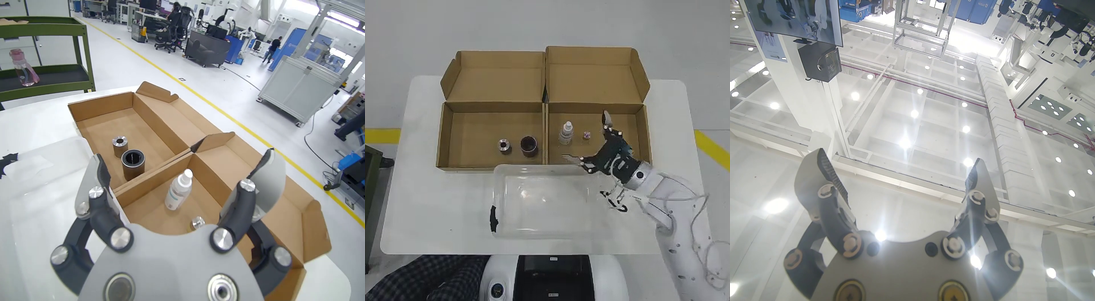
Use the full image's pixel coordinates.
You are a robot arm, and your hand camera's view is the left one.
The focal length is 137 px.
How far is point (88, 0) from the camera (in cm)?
358.2
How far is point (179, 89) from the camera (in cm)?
201.6
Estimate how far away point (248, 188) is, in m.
0.082
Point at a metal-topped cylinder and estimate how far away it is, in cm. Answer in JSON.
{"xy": [120, 146], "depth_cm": 34.3}
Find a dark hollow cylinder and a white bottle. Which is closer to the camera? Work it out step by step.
Dark hollow cylinder: pixel (133, 165), depth ≈ 29.1 cm
White bottle: pixel (178, 191), depth ≈ 24.7 cm
Compare the depths: 24.7 < 29.1
Closer: white bottle
